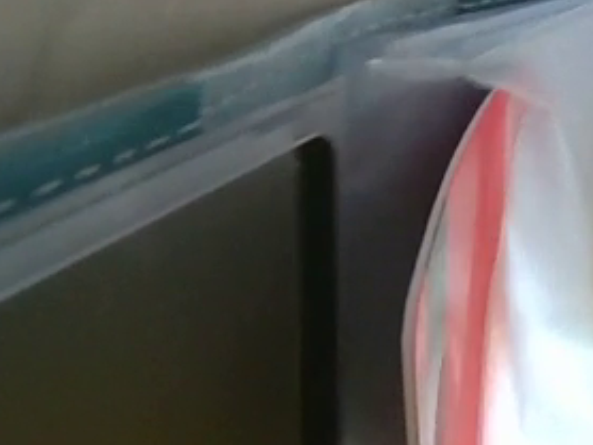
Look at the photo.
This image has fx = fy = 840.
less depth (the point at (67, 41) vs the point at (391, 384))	The point at (67, 41)
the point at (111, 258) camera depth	7 cm
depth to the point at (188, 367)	8 cm
